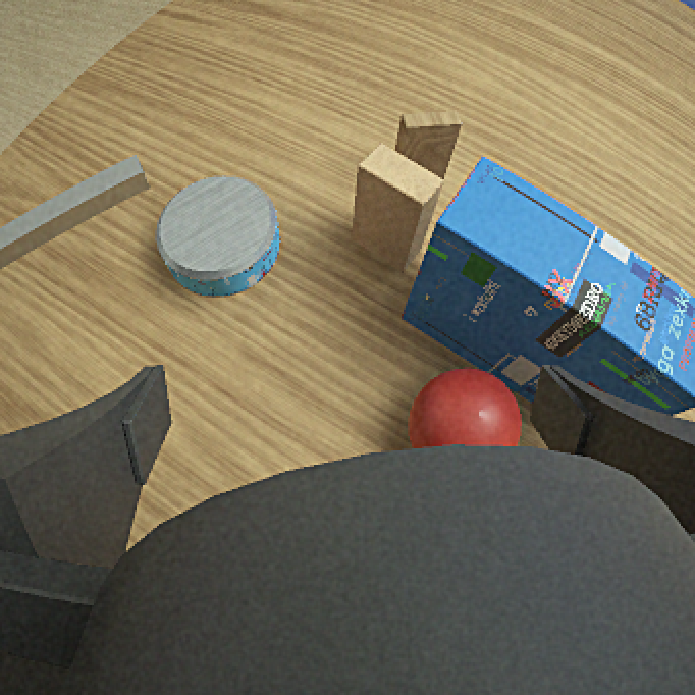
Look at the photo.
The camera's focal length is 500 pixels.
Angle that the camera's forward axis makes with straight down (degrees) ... 19 deg
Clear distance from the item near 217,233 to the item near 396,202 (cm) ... 5.2 cm
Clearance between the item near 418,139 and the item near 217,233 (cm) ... 9.9 cm
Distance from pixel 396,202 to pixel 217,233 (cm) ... 12.0 cm
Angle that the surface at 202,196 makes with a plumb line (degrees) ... 90 deg
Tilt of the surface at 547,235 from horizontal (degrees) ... 0 deg
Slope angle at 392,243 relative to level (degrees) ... 90 deg
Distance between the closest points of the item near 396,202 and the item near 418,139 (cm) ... 3.8 cm
